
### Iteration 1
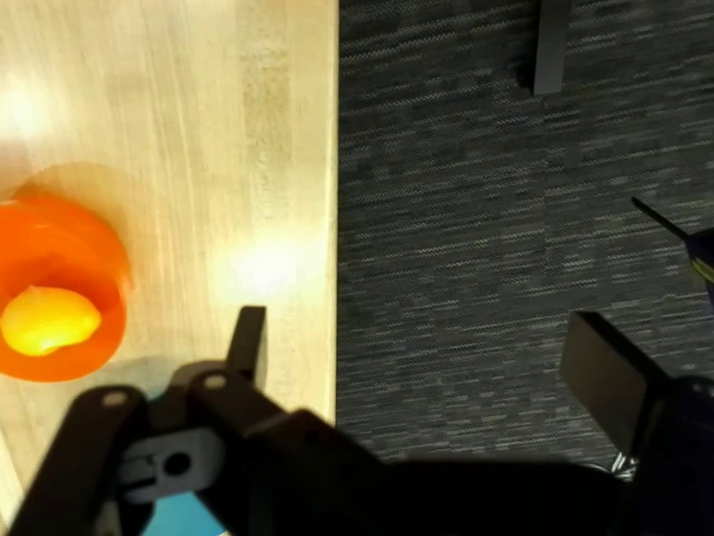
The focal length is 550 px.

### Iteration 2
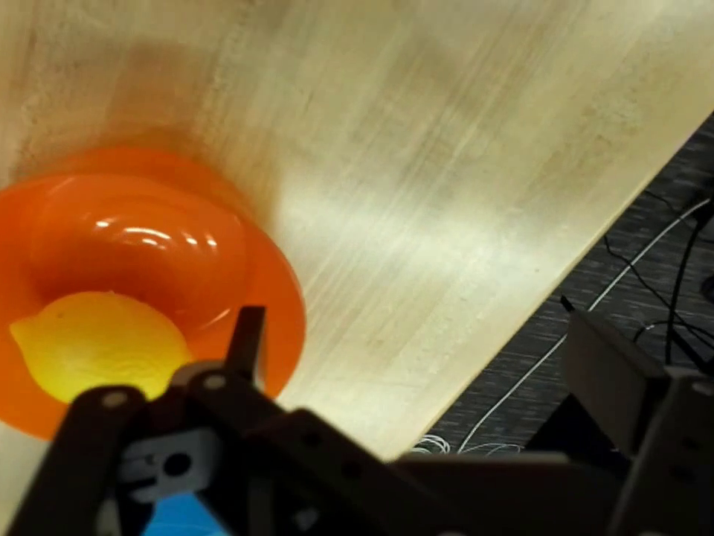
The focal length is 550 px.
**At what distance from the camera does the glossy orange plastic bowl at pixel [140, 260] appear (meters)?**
0.21

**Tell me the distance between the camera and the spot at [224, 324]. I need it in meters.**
0.23

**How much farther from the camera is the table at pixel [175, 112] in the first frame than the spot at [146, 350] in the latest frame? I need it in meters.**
0.11

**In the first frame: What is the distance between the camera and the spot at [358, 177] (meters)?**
1.48

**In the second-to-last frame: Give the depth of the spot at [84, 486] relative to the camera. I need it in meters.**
0.08

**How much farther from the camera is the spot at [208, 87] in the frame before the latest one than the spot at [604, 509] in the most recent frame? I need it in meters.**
0.21

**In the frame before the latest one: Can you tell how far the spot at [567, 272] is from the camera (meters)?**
1.61

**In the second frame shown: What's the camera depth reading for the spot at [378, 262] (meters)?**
0.24

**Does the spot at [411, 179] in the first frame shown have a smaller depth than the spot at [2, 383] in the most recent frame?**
Nope

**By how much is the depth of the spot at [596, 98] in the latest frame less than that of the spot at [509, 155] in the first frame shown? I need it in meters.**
1.23

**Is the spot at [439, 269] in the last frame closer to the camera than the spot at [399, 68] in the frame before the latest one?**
Yep

